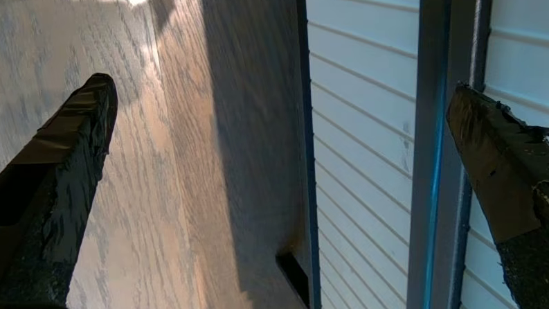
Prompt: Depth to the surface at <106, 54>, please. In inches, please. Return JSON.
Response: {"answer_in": 15}

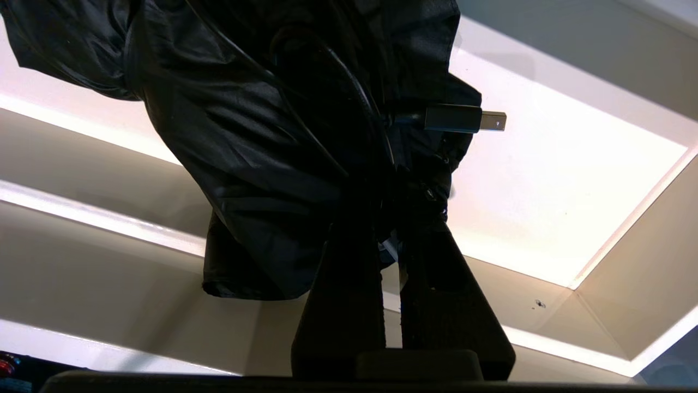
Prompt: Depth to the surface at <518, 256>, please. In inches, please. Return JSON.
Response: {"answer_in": 11}

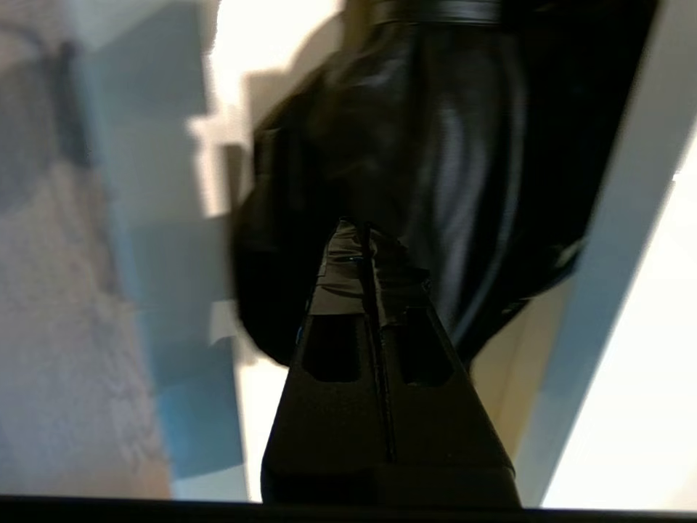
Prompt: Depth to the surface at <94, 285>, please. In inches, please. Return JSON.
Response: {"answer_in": 20}

